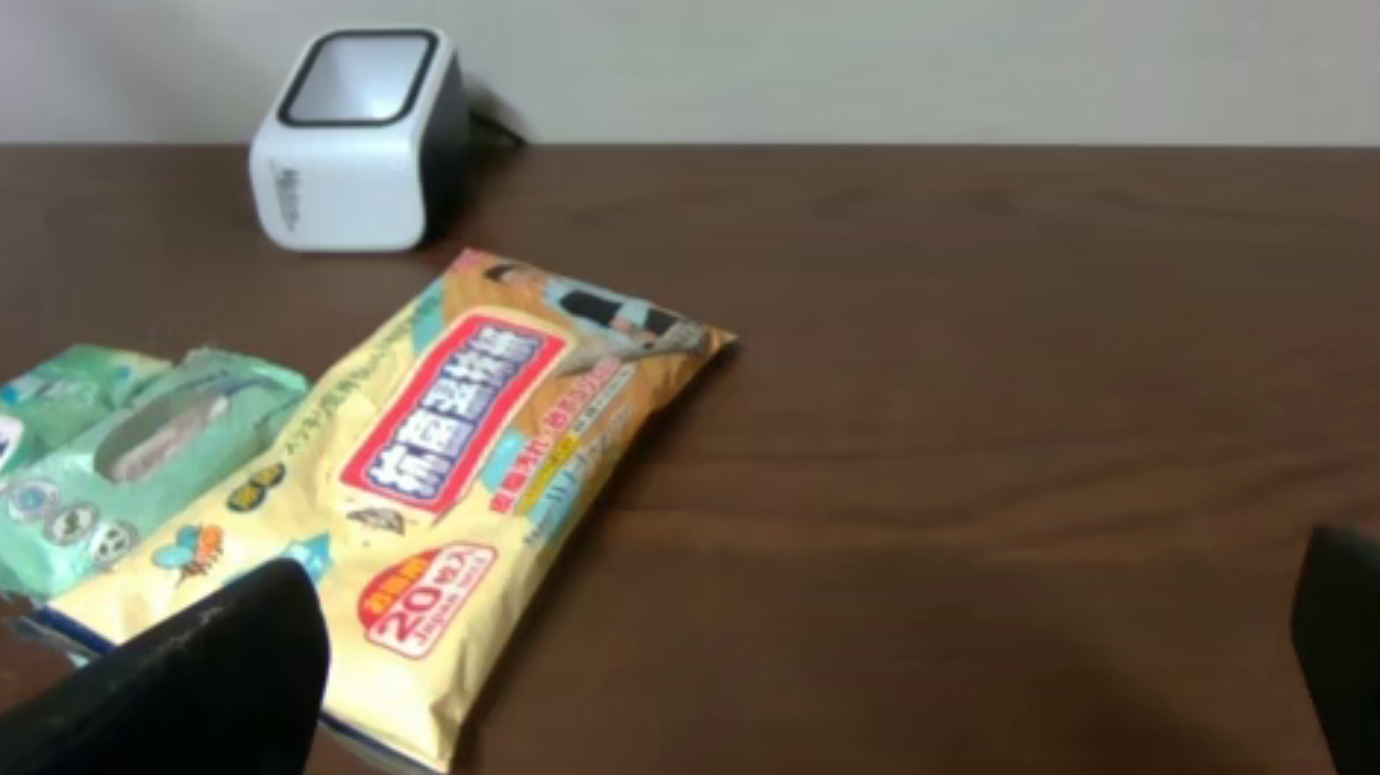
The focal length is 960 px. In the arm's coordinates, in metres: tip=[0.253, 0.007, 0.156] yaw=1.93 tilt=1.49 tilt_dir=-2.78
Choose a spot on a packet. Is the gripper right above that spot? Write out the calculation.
Packet: at (63, 521)
Going straight down, the gripper lands: below the picture
Error right in the picture ≈ -0.229 m
Error up in the picture ≈ 0.152 m
Picture right, in the arm's axes = (cos(yaw), sin(yaw)) = (cos(1.93), sin(1.93)) = (-0.352, 0.936)
Picture up, in the arm's axes = (-sin(yaw), cos(yaw)) = (-0.936, -0.352)
Move = error right × picture right + error up × picture up = -0.229 × (-0.352, 0.936) + 0.152 × (-0.936, -0.352) = (-0.062, -0.268) m
New position = tip + move = (0.253, 0.007) + (-0.062, -0.268) = (0.191, -0.261) m
Distance to move = √((-0.062)² + (-0.268)²) = 0.275 m
Lined up (within 0.02 m)? 0.275 ≥ 0.02, so no
